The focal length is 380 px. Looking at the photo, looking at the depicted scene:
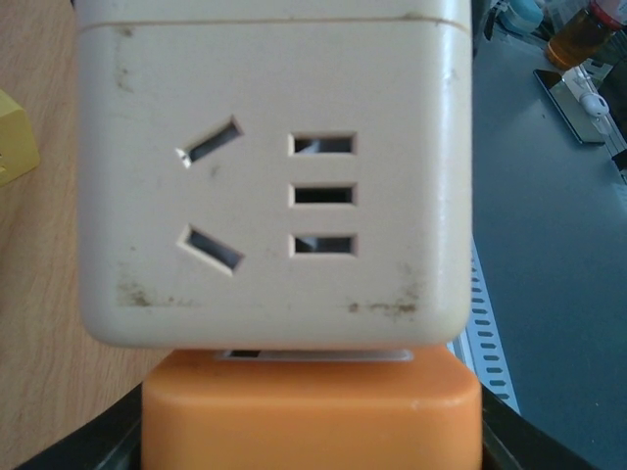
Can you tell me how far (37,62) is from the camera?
309 mm

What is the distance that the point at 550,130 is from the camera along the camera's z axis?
609 mm

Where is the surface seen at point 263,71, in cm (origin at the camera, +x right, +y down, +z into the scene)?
(-0.6, -2.1, 5.0)

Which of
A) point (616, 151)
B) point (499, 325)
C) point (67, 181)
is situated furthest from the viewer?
point (616, 151)

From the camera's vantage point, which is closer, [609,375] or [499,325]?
[499,325]

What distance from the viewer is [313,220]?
0.05m

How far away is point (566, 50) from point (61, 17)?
821 mm

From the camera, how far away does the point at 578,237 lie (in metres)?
0.50

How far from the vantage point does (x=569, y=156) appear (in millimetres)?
597

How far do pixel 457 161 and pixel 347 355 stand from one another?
0.03 m

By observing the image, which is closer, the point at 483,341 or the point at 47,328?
the point at 47,328

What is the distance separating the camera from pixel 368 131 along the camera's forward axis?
0.161 ft

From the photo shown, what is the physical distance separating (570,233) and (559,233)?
0.077 feet

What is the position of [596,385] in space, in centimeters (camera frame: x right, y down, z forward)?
(29.3, 15.7, 38.9)

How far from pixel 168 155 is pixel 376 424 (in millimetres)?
43

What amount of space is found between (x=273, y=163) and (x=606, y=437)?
0.47 m

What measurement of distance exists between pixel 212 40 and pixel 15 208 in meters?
0.27

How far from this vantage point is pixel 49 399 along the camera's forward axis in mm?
215

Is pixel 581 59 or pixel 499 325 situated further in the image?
pixel 581 59

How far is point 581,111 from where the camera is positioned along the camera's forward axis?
68.5cm

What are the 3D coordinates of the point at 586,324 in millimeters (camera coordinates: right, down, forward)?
(310, 104, 426)

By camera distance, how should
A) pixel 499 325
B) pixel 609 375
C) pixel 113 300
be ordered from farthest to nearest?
pixel 609 375
pixel 499 325
pixel 113 300

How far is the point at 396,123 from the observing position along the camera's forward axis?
0.05 meters
